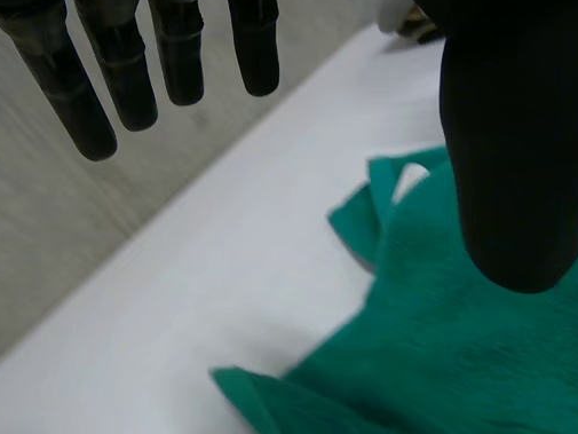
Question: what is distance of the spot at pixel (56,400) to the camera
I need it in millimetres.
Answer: 420

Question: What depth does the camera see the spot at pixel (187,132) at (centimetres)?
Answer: 73.2

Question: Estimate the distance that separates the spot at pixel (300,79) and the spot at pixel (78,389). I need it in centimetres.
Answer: 66.3

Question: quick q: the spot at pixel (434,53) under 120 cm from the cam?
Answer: yes

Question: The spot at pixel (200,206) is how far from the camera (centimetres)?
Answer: 62.5

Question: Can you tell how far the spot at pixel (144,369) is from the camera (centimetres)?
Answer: 38.2

